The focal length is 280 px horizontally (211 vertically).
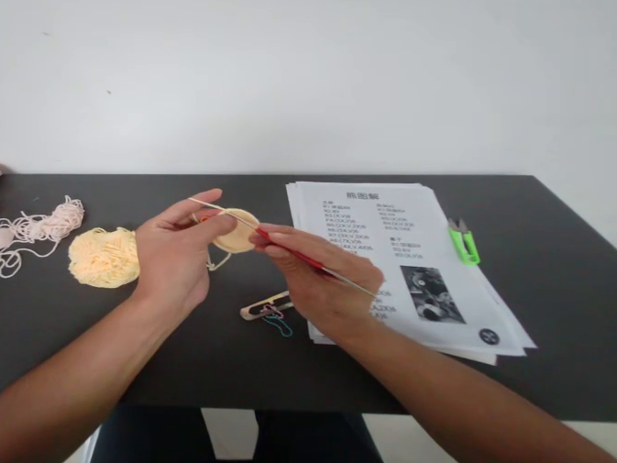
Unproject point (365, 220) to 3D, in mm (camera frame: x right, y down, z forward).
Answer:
(79, -23, 481)

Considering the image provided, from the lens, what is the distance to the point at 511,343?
424 mm

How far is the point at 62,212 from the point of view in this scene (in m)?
0.314

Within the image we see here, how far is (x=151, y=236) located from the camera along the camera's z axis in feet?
0.729

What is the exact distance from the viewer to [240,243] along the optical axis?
0.275 meters

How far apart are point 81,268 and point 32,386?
5.68 inches

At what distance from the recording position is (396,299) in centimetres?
41.4

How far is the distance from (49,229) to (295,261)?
341mm

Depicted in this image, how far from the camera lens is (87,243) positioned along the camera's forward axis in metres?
0.286

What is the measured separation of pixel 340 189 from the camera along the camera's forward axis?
51.2 centimetres

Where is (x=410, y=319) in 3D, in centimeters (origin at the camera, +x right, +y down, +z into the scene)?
(10.5, 12.9, 40.1)

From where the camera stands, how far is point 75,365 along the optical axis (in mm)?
189

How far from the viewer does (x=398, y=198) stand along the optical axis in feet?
1.732

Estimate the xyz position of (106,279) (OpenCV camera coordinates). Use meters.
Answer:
(-0.229, 0.080, 0.286)

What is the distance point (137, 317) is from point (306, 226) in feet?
0.957
